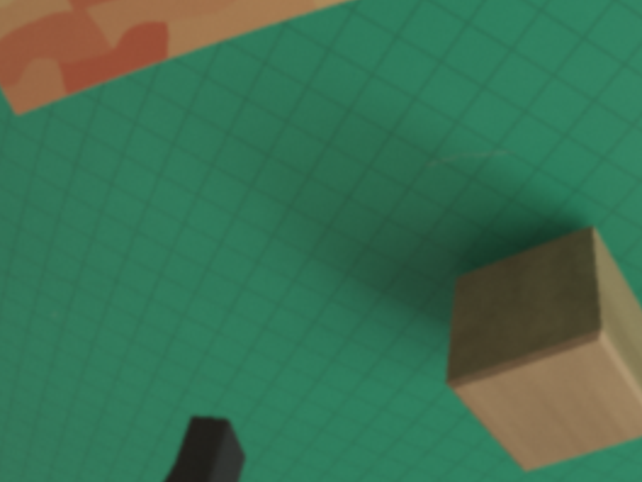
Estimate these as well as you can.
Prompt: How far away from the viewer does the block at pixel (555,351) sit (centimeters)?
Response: around 15.9 cm

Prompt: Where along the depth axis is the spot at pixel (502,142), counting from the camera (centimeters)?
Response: around 17.2 cm

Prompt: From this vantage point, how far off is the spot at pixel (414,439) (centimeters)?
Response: around 24.2 cm

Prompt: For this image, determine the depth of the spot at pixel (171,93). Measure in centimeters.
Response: around 18.2 cm

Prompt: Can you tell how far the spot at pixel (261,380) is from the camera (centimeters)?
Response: around 23.8 cm

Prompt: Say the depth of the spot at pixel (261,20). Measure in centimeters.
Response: around 16.6 cm

